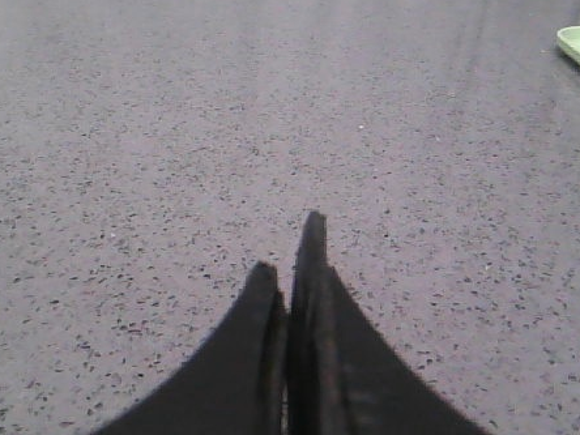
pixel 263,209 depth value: 291 mm
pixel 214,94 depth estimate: 411 mm
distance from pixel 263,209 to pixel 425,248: 74 mm
